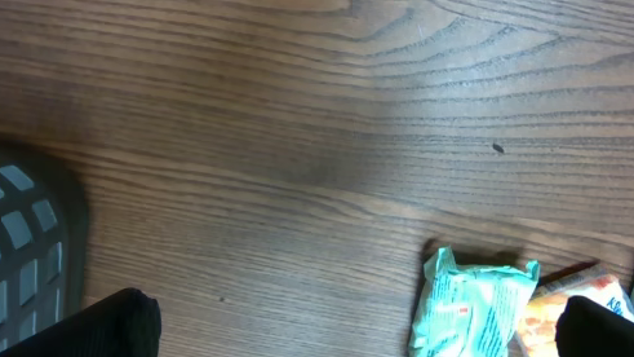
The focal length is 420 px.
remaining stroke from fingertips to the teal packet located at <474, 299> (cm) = 13.4
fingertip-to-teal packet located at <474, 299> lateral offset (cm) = right 7.8
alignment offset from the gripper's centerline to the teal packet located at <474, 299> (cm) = right 7.8 / down 12.3
